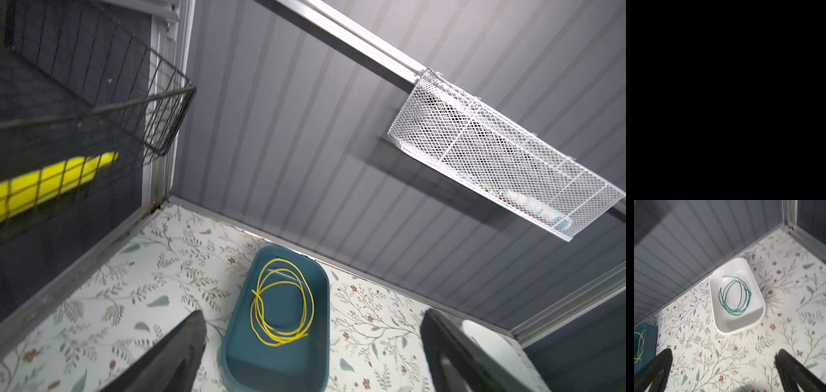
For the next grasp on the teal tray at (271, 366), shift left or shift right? That's left.
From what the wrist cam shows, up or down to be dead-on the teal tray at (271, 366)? Down, toward the teal tray at (271, 366).
